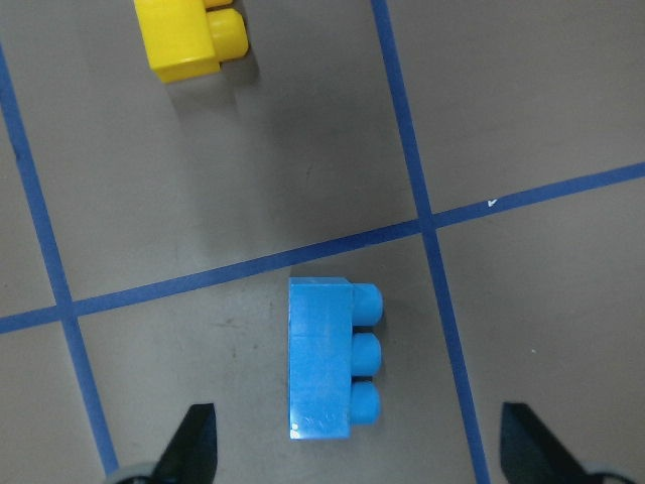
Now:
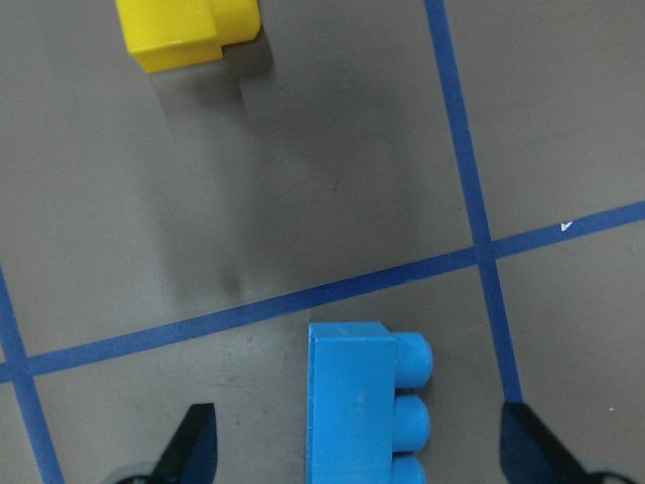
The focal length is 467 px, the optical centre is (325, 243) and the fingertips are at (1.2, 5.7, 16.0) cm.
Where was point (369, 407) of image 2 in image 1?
[332, 338]
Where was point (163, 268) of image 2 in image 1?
[176, 234]
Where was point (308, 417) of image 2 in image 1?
[288, 351]
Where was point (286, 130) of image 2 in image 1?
[270, 127]
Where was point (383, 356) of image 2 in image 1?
[343, 298]
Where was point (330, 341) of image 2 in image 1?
[301, 286]
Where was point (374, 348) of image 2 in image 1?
[336, 292]
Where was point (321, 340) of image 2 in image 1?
[295, 285]
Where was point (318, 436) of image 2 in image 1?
[294, 360]
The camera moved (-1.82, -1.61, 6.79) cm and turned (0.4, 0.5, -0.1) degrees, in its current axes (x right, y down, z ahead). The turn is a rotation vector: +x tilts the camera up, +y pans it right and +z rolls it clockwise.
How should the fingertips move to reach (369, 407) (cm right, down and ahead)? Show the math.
In image 1: (332, 338)
Lens distortion: small
Corrected for the turn = (332, 338) rotated by (-0.4, -0.5, 0.1) degrees = (328, 341)
Parallax in y = 341 - 407 = -66 px
Pixels from centre = 341 - 243 = 98 px
Depth = (focal length * move down - pixels from centre * move ahead) / parallax = (467 * (-1.61) - 98 * 6.79) / (-66) = (-751.87 - 665.42) / (-66) = -1417.29 / (-66) = 21.5 cm
Right of the camera = (x - centre x) * depth / focal length = (369 - 325) * 21.5 / 467 = 2.0 cm
Down from the camera = (y - centre y) * depth / focal length = (407 - 243) * 21.5 / 467 = 7.6 cm
From the fingertips = (right, down, depth) - fingertips = (2.0, 7.6, 21.5) - (1.2, 5.7, 16.0) = (0.8, 1.9, 5.5) cm
Is that point where the fingertips would close? no
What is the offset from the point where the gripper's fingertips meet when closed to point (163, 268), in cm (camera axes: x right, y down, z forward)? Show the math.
In image 1: (176, 234)
Lens distortion: small
Corrected for the turn = (176, 234) rotated by (-0.4, -0.5, 0.1) degrees = (172, 237)
Parallax in y = 237 - 268 = -31 px
Pixels from centre = 237 - 243 = -6 px
Depth = (focal length * move down - pixels from centre * move ahead) / parallax = (467 * (-1.61) - (-6) * 6.79) / (-31) = (-751.87 - (-40.74)) / (-31) = -711.13 / (-31) = 22.9 cm
Right of the camera = (x - centre x) * depth / focal length = (163 - 325) * 22.9 / 467 = -7.9 cm
Down from the camera = (y - centre y) * depth / focal length = (268 - 243) * 22.9 / 467 = 1.2 cm
From the fingertips = (right, down, depth) - fingertips = (-7.9, 1.2, 22.9) - (1.2, 5.7, 16.0) = (-9.1, -4.5, 6.9) cm
Is that point where the fingertips would close? no
